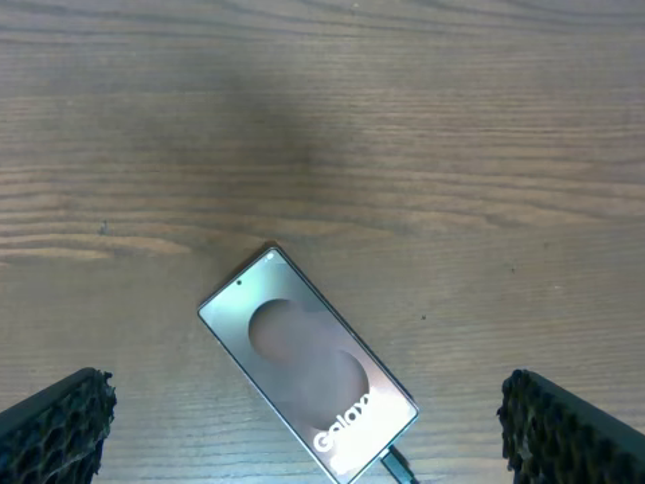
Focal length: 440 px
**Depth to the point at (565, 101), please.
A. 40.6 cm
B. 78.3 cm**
A

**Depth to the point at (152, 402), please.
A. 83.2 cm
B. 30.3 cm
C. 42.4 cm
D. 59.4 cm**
B

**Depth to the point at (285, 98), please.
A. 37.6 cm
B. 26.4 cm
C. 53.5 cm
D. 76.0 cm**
A

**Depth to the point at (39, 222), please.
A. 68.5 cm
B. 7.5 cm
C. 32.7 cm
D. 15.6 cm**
C

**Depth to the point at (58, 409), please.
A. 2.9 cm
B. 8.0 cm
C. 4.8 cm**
B

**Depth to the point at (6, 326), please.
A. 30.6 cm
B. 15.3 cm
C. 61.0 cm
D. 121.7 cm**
A

